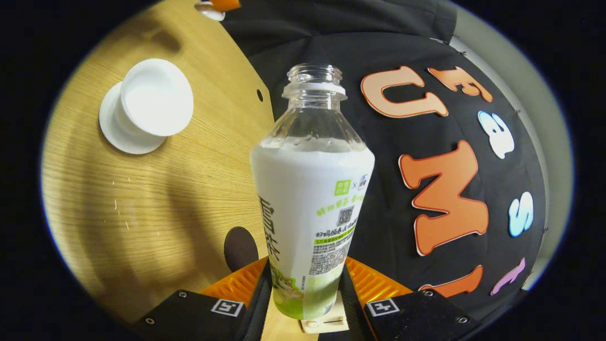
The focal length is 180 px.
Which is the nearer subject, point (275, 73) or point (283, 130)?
point (283, 130)

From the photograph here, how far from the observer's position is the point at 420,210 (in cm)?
43.7

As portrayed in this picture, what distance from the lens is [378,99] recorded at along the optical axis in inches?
21.19

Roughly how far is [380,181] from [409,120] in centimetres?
26.1

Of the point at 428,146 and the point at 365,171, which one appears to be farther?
the point at 428,146

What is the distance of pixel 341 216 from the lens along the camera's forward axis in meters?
0.072

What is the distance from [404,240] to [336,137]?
0.525 metres

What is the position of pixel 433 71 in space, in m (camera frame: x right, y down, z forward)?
(0.573, -0.514, 0.515)

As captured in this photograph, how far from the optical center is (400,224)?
17.68 inches

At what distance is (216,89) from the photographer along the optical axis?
32.7 cm

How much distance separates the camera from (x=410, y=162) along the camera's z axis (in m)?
0.477

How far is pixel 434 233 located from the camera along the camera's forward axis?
1.327 ft

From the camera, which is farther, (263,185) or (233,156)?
(233,156)

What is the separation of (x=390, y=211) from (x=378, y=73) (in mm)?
569

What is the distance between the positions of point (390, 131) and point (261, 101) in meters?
0.446

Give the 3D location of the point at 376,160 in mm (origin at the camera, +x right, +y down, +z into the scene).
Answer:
(220, -35, 510)

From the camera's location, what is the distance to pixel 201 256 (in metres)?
0.180
